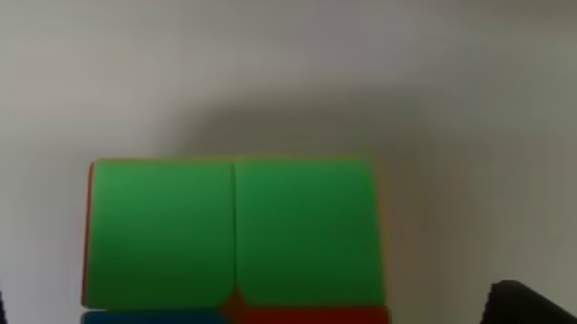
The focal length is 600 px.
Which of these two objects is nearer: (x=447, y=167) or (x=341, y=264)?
(x=341, y=264)

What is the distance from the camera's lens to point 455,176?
0.536 feet

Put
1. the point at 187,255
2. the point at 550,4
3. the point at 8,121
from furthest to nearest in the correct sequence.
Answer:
1. the point at 550,4
2. the point at 8,121
3. the point at 187,255

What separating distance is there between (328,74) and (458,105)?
3.7cm

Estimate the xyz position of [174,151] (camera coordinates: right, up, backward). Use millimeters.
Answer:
(-30, 3, -156)

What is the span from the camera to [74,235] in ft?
0.488

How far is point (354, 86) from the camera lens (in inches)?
6.52

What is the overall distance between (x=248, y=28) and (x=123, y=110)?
0.042 metres

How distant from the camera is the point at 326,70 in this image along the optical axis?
0.166 meters

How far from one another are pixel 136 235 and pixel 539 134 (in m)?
0.117

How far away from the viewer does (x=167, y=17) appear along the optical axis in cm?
16.4

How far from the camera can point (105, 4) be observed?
0.163 metres

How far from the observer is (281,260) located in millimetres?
102

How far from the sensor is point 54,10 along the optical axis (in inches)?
6.36

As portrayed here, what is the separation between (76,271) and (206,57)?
0.065 metres

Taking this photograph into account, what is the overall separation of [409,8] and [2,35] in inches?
4.54

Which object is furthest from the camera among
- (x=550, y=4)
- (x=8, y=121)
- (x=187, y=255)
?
(x=550, y=4)

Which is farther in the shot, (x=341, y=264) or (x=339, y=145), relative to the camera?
(x=339, y=145)

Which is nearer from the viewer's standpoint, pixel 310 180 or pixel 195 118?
pixel 310 180

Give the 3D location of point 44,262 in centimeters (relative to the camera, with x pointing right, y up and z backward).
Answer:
(-6.0, -2.5, -14.7)

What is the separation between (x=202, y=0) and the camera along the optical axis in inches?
6.56

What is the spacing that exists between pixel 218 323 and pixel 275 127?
7.2 cm

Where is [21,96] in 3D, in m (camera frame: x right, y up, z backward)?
(-0.072, 0.018, -0.155)
